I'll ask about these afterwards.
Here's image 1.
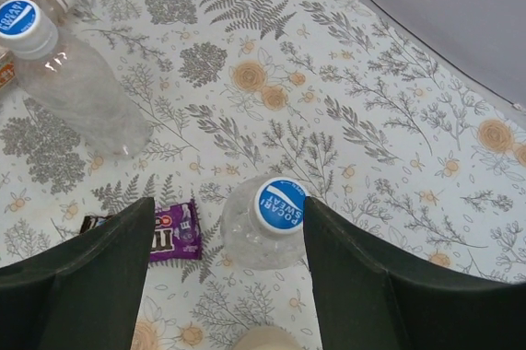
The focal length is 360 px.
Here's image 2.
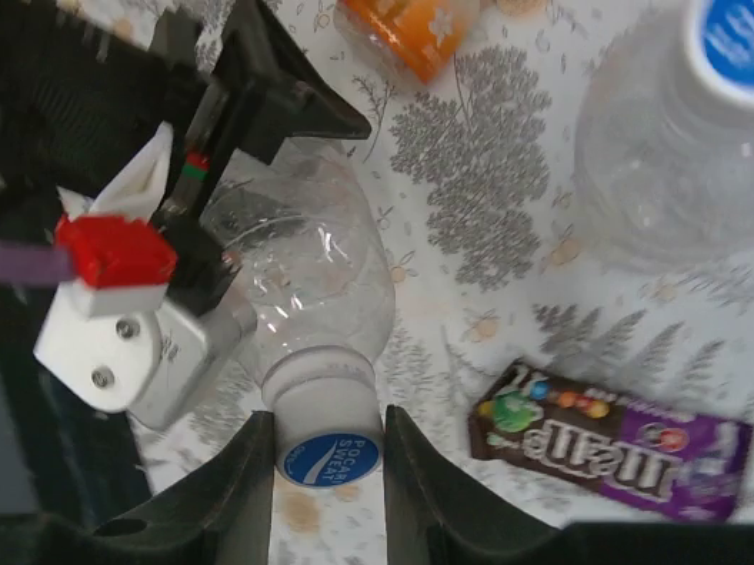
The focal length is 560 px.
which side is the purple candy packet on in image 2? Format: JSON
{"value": "right"}
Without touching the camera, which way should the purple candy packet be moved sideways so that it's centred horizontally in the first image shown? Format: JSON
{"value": "right"}
